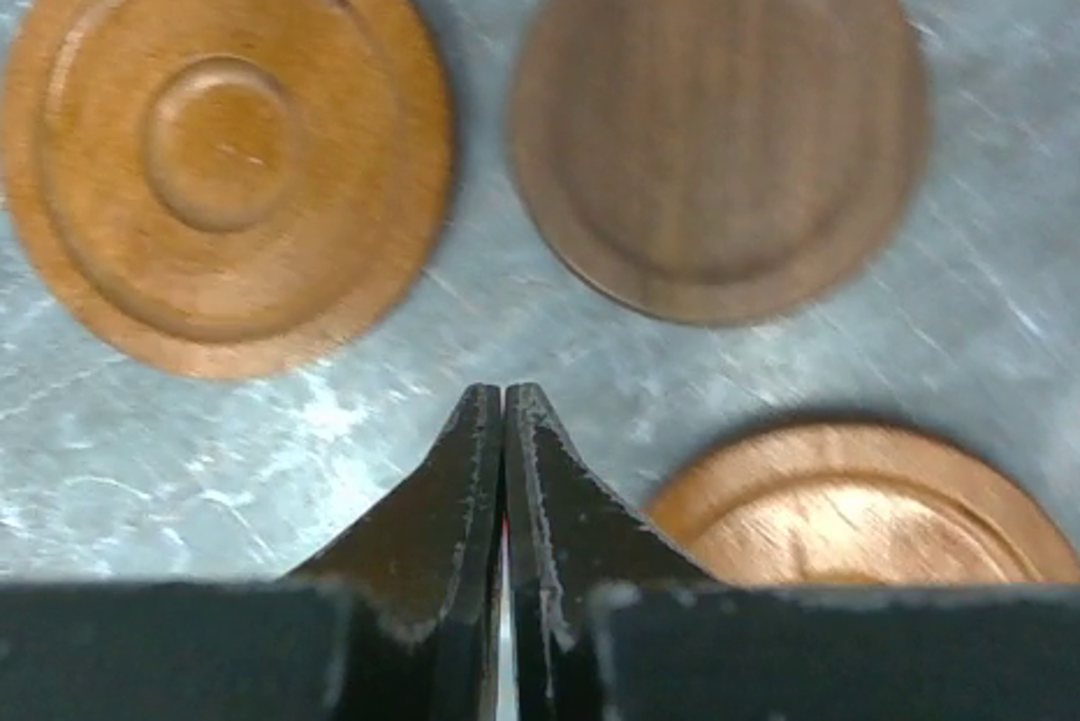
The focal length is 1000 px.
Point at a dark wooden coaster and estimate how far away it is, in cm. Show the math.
Position in the image: (719, 82)
Endpoints: (529, 35), (907, 194)
Size in pixels = sqrt((907 - 529)^2 + (194 - 35)^2) = 410 px
Actual size ≈ 8.8 cm
Distance from the camera = focal length * actual size / size in pixels = 1000 * 8.8 / 410 = 21.5 cm
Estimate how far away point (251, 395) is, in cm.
24.4
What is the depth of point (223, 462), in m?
0.25
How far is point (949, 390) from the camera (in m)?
0.22
